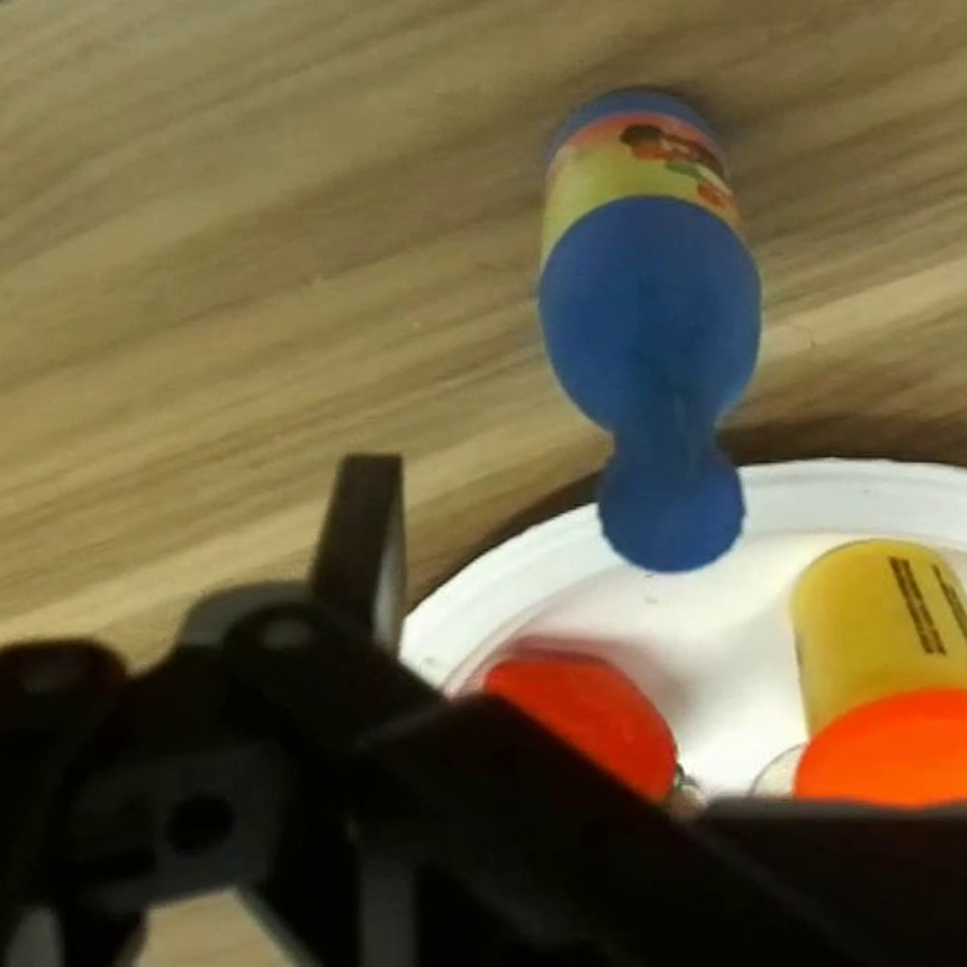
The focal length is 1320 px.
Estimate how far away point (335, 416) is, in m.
0.28
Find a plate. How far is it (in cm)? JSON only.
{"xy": [906, 492], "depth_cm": 25.6}
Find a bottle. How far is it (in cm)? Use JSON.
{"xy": [654, 303], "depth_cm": 17.7}
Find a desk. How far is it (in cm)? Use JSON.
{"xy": [63, 375], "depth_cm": 27.6}
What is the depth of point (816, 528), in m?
0.26
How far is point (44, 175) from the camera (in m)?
0.26
